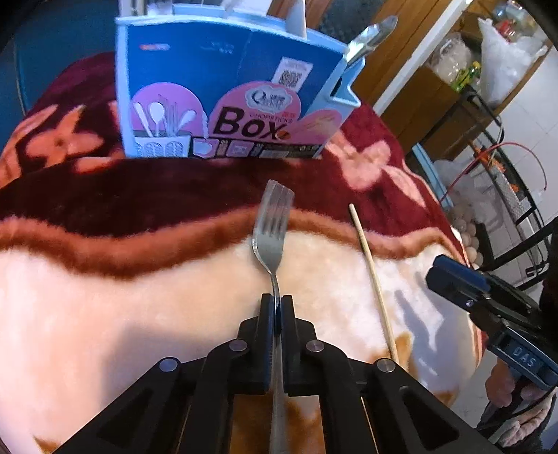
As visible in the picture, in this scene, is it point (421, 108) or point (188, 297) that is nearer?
point (188, 297)

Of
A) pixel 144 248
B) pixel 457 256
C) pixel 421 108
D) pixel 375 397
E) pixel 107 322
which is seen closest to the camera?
pixel 375 397

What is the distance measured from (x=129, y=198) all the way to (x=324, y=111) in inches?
6.04

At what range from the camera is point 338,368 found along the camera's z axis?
0.204 feet

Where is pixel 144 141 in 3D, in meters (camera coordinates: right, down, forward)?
(-0.097, -0.064, 0.134)

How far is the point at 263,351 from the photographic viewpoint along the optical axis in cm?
7.4

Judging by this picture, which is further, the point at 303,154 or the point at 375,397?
the point at 303,154

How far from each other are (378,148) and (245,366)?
13.01 inches

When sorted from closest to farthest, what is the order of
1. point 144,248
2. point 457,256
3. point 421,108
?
point 144,248 < point 457,256 < point 421,108

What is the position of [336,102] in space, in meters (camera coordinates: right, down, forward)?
(0.043, -0.096, 0.150)

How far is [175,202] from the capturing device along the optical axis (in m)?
0.136

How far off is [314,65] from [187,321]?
16.2 cm

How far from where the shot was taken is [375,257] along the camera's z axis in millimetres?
174

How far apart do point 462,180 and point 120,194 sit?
0.740 meters

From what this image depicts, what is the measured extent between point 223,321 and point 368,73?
1.540m

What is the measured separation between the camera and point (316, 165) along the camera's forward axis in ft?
0.676

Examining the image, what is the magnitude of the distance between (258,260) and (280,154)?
10.2cm

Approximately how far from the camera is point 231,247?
0.441ft

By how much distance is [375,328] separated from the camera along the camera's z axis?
5.53 inches

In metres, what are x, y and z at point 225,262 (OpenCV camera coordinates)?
(-0.031, 0.020, 0.129)

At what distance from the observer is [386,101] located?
1208 millimetres

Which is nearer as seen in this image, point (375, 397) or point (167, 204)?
point (375, 397)

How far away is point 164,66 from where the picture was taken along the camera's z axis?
3.44 inches
